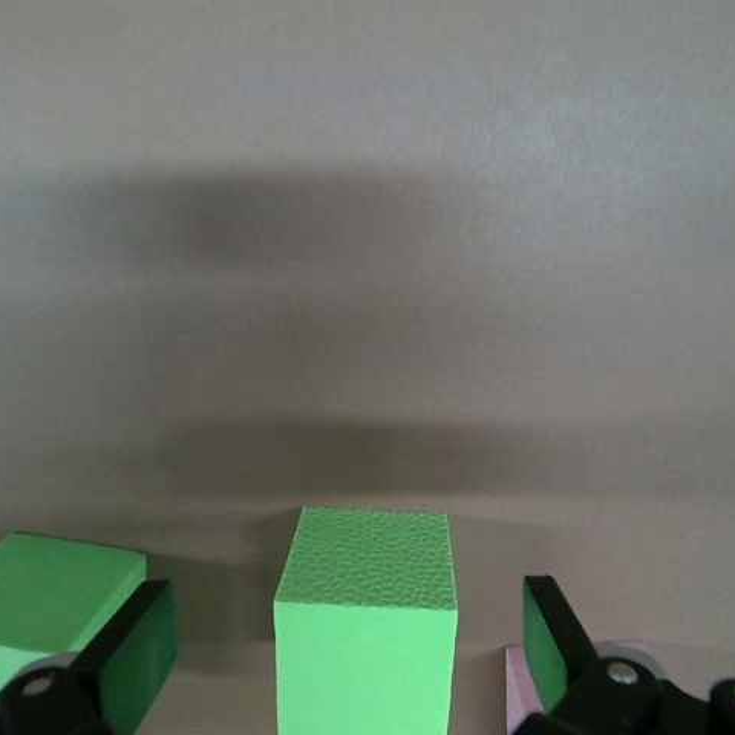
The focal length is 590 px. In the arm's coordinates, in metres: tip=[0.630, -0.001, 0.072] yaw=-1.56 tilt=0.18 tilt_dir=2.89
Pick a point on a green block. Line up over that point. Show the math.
Green block: at (366, 593)
Spot straight below the gripper: (369, 461)
Gap right in the picture ~ 0.002 m
Gap up in the picture ~ -0.027 m
Picture right, in the arm's axes = (cos(yaw), sin(yaw)) = (cos(-1.56), sin(-1.56)) = (0.011, -1.000)
Picture up, in the arm's axes = (-sin(yaw), cos(yaw)) = (1.000, 0.011)
Move = gap right * picture right + gap up * picture up = 0.002 * (0.011, -1.000) + (-0.027) * (1.000, 0.011) = (-0.027, -0.002) m
New position = tip + move = (0.630, -0.001) + (-0.027, -0.002) = (0.603, -0.003) m
Length of the move = sqrt((-0.027)**2 + (-0.002)**2) = 0.027 m
Lined up before moving (within 0.02 m)? 0.027 >= 0.02, so no
